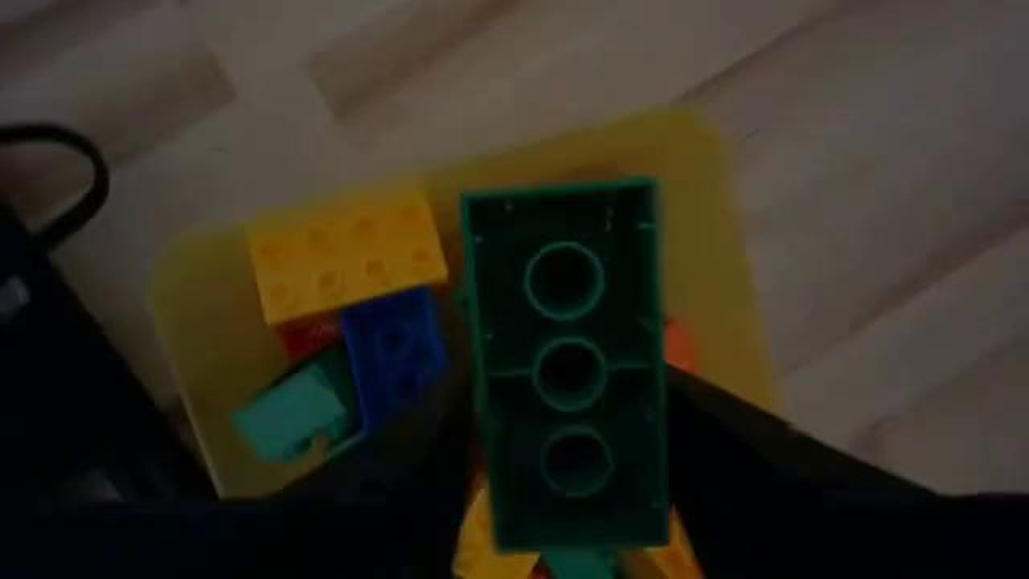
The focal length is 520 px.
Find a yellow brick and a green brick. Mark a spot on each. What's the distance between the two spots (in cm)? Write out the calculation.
Yellow brick: pixel (348, 256), depth: about 17.8 cm
Green brick: pixel (566, 362), depth: about 9.9 cm
Difference across the image: about 7.2 cm
Depth difference = 17.8 - 9.9 = 7.9 cm
Distance = sqrt(difference across the image^2 + depth difference^2) = sqrt(7.2^2 + 7.9^2) = 10.7 cm
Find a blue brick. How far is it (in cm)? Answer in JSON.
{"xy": [394, 348], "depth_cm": 17.8}
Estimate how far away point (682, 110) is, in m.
0.23
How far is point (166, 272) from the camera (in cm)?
21.9
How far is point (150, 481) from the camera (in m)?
0.21
